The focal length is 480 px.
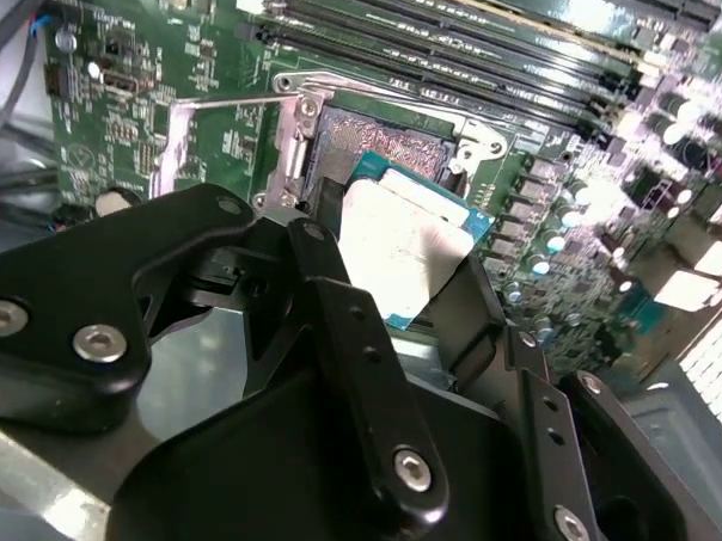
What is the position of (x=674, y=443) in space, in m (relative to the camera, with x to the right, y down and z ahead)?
(0.135, 0.075, 0.201)

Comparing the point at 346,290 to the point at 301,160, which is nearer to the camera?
the point at 346,290

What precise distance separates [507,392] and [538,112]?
14.0 cm

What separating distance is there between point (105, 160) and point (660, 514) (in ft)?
0.78

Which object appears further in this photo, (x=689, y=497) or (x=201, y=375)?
(x=201, y=375)

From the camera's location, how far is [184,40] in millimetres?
187

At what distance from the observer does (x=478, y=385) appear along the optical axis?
117 millimetres

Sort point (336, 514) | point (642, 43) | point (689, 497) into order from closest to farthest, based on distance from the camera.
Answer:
1. point (336, 514)
2. point (689, 497)
3. point (642, 43)

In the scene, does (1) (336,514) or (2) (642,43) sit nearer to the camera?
(1) (336,514)

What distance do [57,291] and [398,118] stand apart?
0.16 m

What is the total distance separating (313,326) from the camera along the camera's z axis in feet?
0.29

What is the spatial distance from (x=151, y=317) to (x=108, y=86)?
0.450 ft

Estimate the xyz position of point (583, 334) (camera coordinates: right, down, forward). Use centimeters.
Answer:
(12.7, 3.7, 26.8)

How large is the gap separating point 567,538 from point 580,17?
0.18 meters

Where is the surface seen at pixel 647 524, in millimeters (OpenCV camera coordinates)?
(54, 48, 88)

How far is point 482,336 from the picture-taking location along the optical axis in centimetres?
13.1

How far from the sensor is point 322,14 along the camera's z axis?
0.582ft

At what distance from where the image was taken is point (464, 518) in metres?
0.07

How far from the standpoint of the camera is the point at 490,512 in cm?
7.2

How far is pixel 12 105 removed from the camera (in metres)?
0.17

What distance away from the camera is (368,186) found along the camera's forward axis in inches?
5.62

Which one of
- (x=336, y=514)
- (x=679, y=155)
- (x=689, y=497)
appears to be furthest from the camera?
(x=679, y=155)

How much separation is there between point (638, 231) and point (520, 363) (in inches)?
6.28
